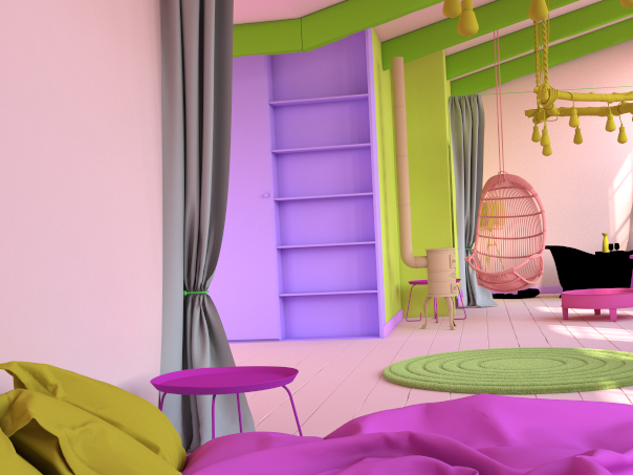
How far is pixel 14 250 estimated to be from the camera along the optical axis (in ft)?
9.83

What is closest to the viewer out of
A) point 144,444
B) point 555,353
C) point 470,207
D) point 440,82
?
point 144,444

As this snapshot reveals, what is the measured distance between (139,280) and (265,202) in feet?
16.6

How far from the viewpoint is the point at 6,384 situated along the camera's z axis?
290 centimetres

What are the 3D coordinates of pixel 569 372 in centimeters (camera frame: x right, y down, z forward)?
(162, 87, 597)

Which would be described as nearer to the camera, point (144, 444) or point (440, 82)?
point (144, 444)

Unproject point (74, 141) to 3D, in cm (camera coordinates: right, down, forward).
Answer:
(-91, -36, 351)

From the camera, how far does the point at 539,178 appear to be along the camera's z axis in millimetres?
13984

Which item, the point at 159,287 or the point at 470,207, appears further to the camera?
the point at 470,207

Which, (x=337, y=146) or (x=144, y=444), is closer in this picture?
(x=144, y=444)

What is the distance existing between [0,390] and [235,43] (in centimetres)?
591

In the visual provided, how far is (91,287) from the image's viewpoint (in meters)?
3.58

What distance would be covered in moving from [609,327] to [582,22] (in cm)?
454

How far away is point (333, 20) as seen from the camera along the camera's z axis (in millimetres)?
8189

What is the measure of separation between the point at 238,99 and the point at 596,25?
5.14m

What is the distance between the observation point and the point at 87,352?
351 centimetres

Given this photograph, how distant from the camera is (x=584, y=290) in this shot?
405 inches

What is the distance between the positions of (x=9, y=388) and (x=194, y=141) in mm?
1873

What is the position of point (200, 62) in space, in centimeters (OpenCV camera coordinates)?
(-58, -87, 464)

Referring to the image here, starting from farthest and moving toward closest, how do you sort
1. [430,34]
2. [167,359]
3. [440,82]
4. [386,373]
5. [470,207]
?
[470,207] → [440,82] → [430,34] → [386,373] → [167,359]

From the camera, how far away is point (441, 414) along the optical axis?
8.88 ft

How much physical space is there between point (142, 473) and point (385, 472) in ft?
1.92

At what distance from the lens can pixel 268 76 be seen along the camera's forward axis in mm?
9181
